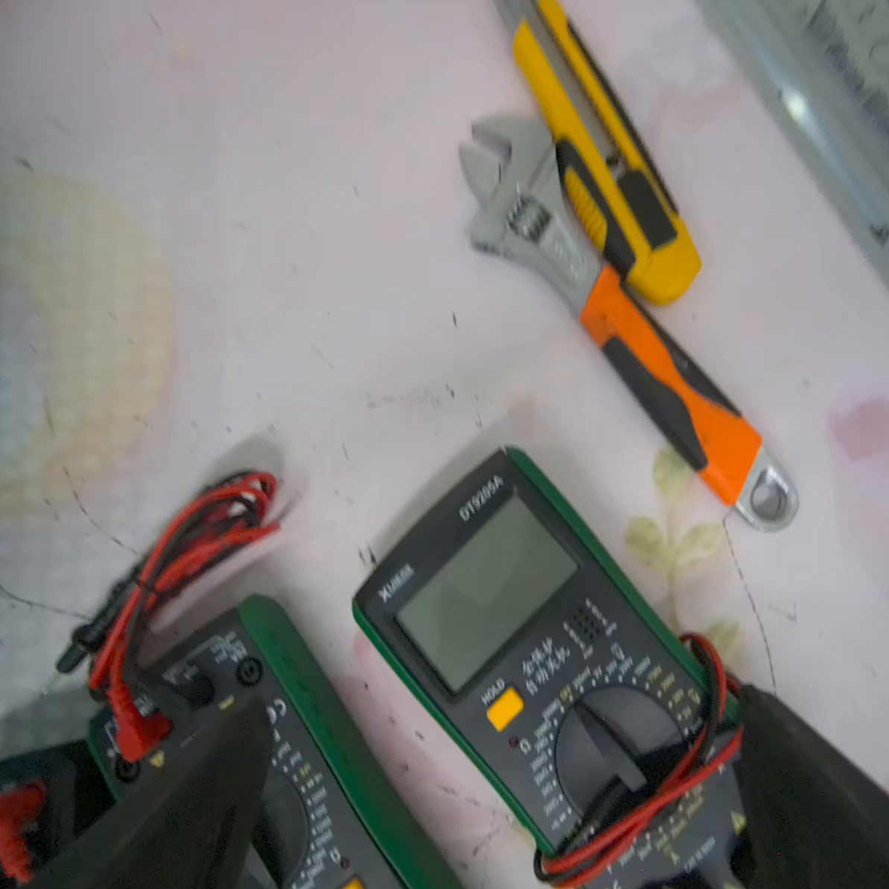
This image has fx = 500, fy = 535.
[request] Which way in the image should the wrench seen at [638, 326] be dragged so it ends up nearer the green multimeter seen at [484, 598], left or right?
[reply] left
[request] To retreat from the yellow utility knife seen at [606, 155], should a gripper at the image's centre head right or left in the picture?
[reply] left
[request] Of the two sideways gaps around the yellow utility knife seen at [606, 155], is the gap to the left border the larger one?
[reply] yes
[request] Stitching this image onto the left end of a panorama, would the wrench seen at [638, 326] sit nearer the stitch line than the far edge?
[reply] yes
